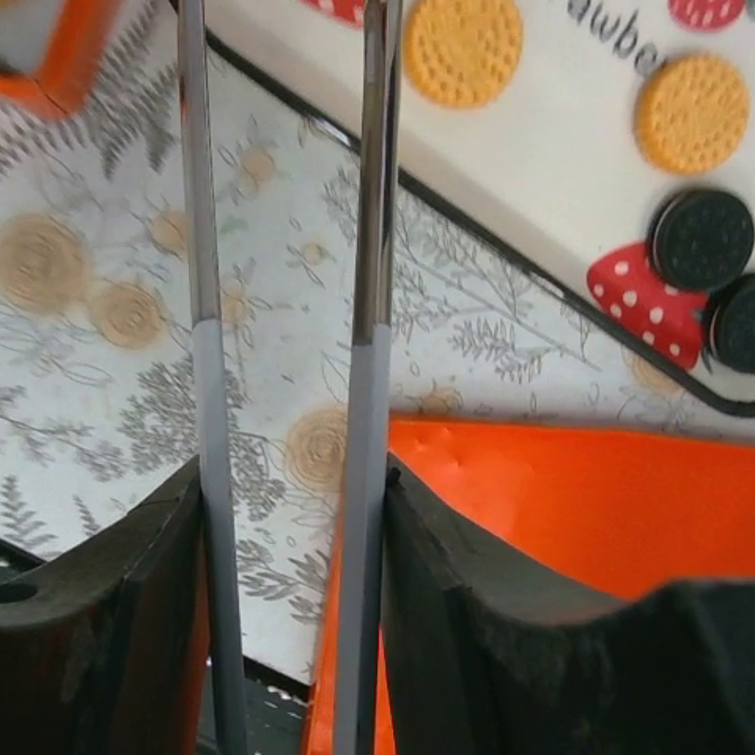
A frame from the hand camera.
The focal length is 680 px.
The side of the image the swirl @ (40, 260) must move toward to reach the orange-yellow cookie @ (692, 106) is the right.
Horizontal side of the fingertips where the round cookie @ (702, 235) appears: right
The way the swirl must go, vertically in the frame, to land at the orange-yellow cookie @ (692, 106) is up.
Sliding the round cookie @ (702, 235) over to the orange-yellow cookie @ (692, 106) would move it in the image in this vertical direction: up.
